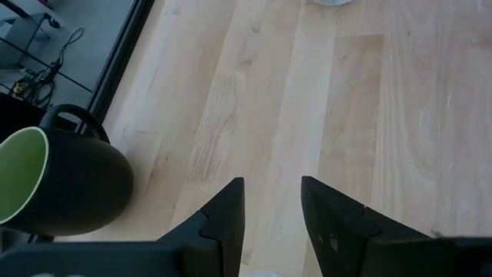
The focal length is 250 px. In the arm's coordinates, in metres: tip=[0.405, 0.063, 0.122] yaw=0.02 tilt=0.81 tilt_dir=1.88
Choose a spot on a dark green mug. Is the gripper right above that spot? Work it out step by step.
Dark green mug: pixel (67, 175)
Spot straight below the gripper: (301, 218)
Error right in the picture ≈ -0.184 m
Error up in the picture ≈ 0.031 m
Picture right, in the arm's axes = (cos(yaw), sin(yaw)) = (cos(0.02), sin(0.02)) = (1.000, 0.020)
Picture up, in the arm's axes = (-sin(yaw), cos(yaw)) = (-0.020, 1.000)
Move = error right * picture right + error up * picture up = -0.184 * (1.000, 0.020) + 0.031 * (-0.020, 1.000) = (-0.185, 0.027) m
Goal = tip + move = (0.405, 0.063) + (-0.185, 0.027) = (0.220, 0.090) m
Length of the move = sqrt((-0.185)^2 + 0.027^2) = 0.187 m
Lined up (within 0.02 m)? 0.187 >= 0.02, so no
